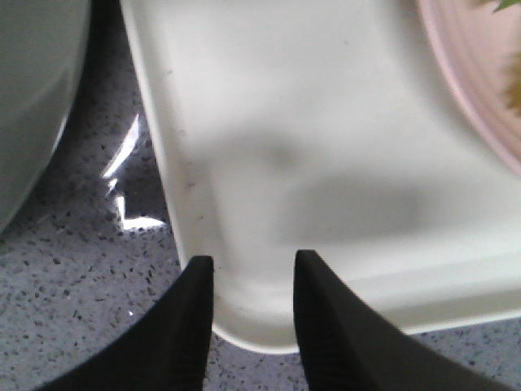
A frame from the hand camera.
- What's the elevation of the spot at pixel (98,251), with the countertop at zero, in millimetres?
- About 0 mm.
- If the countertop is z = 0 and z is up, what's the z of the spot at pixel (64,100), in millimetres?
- About 17 mm.
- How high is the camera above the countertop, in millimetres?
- About 142 mm.
